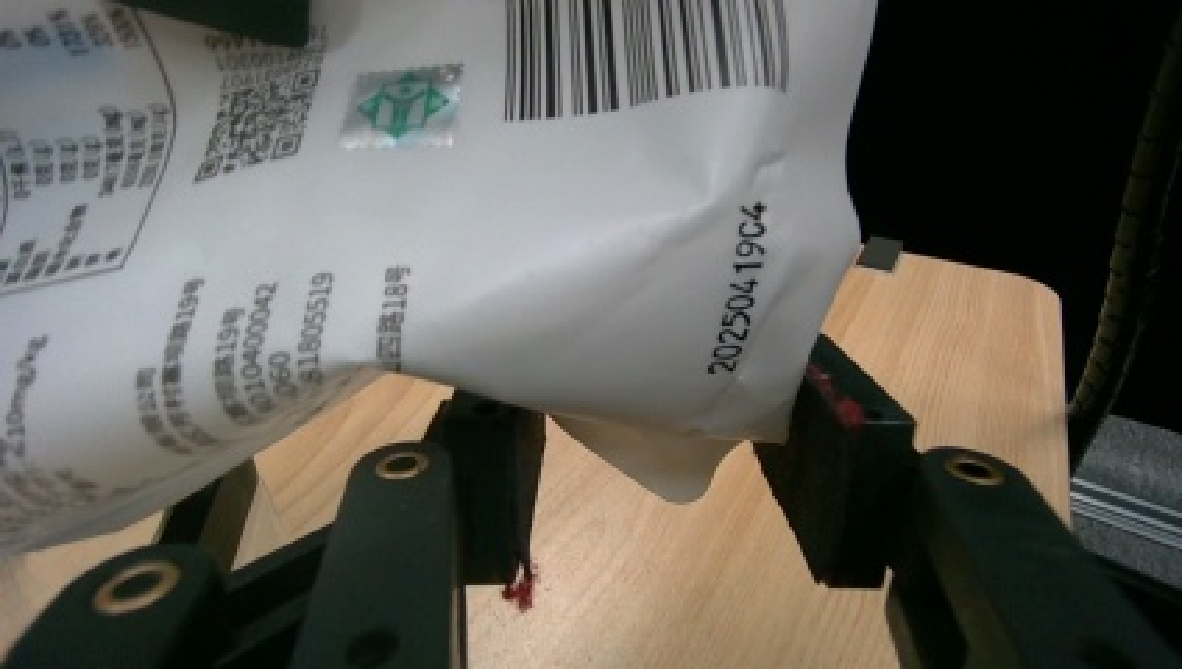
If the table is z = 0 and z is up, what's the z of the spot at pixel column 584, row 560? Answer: About 0 millimetres.
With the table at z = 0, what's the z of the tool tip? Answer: About 96 millimetres.
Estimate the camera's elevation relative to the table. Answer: About 164 millimetres.
